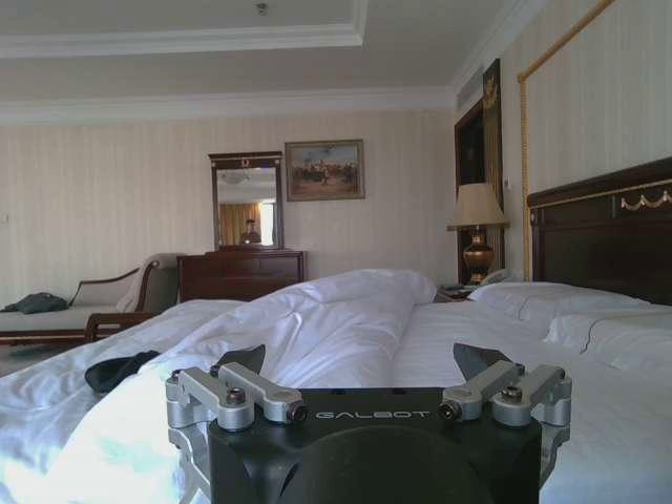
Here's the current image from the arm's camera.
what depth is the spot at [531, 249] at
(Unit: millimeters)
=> ~2488 mm
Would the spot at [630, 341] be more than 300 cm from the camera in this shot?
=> no
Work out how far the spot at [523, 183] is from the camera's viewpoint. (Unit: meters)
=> ~2.682 m
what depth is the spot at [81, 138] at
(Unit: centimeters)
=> ~418.8 cm
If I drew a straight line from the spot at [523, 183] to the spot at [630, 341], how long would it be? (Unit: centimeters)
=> ~181.7 cm
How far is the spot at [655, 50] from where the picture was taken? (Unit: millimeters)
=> ~1575 mm
